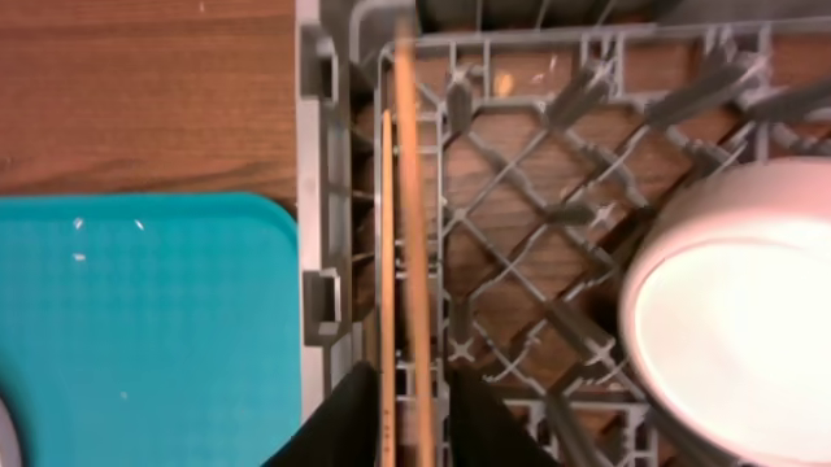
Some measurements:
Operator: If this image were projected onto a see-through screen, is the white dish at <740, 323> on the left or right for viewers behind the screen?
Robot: left
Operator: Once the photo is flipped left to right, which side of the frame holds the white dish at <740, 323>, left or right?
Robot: left
